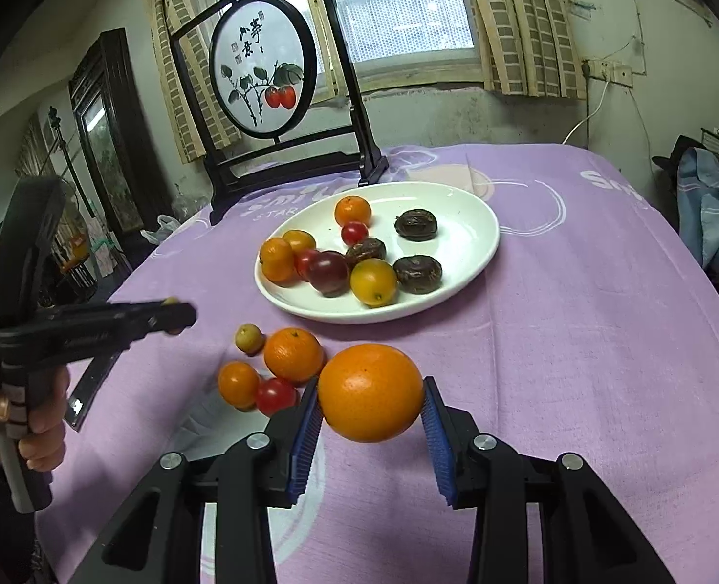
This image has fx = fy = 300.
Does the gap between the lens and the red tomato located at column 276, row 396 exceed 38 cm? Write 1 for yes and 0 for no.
0
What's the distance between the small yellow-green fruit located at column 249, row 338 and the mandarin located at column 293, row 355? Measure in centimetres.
6.4 cm.
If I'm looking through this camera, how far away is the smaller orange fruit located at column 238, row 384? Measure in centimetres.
20.4 cm.
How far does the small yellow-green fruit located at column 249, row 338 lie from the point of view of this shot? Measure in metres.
0.248 m.
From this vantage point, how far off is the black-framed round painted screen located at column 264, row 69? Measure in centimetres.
40.3 cm.
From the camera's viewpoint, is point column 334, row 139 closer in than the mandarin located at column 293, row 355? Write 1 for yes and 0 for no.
0
